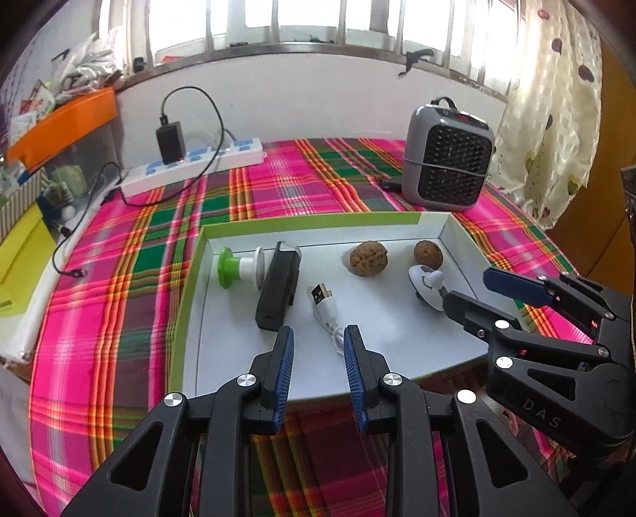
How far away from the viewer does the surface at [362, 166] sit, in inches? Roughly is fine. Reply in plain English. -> The surface at [362, 166] has a depth from the camera of 14 in.
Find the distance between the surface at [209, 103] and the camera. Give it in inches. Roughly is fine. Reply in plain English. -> The surface at [209, 103] is at a depth of 15 in.
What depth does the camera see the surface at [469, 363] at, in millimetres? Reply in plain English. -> Along the camera's viewing axis, the surface at [469, 363] is 122 mm out.
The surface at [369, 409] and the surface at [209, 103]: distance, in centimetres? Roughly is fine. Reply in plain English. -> The estimated distance from the surface at [209, 103] to the surface at [369, 409] is 56 cm.
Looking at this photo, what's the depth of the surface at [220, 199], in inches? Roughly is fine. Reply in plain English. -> The depth of the surface at [220, 199] is 11 in.
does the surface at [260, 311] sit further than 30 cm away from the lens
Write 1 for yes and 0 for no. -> 0
